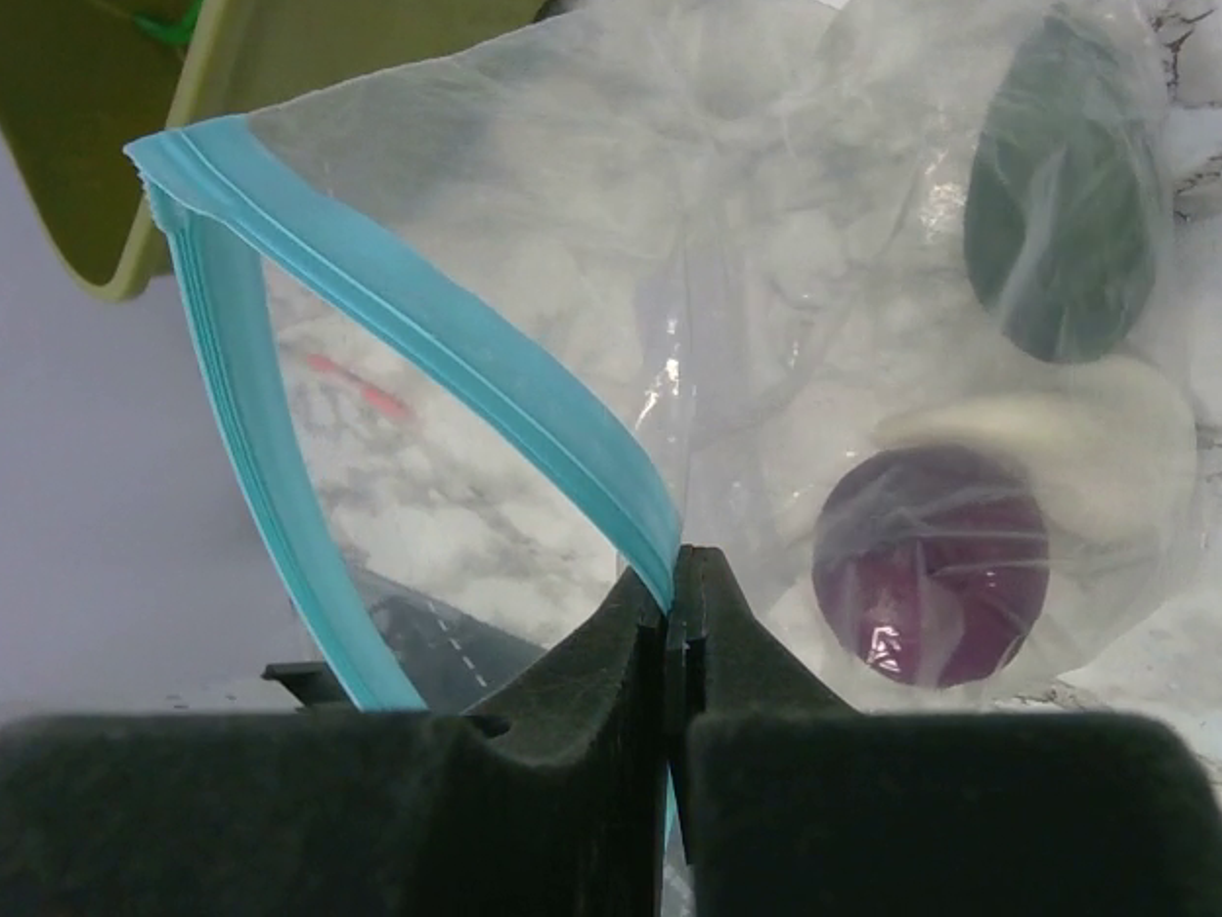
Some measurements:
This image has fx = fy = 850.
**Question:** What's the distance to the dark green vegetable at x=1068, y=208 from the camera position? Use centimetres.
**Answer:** 27.9 cm.

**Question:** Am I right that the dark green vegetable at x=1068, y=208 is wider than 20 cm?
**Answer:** No.

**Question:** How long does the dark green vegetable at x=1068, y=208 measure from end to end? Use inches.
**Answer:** 4.0 in.

